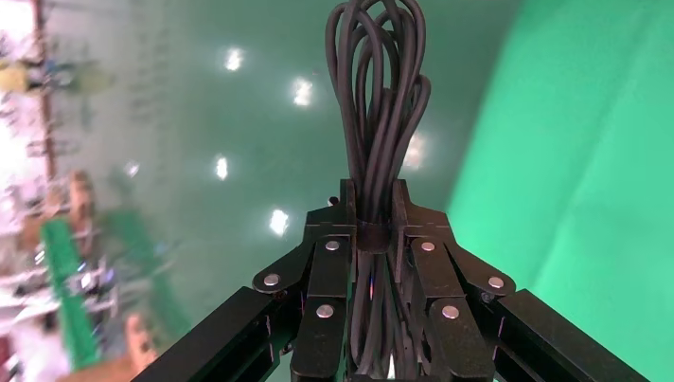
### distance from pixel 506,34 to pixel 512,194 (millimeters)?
about 151 millimeters

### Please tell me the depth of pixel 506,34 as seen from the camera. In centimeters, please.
about 37.5 centimeters

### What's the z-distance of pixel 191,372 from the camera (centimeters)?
about 8.2 centimeters

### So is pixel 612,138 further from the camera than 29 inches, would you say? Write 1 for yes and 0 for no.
0

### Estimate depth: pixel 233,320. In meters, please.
about 0.096 meters

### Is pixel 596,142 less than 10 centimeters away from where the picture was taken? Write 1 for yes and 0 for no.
0

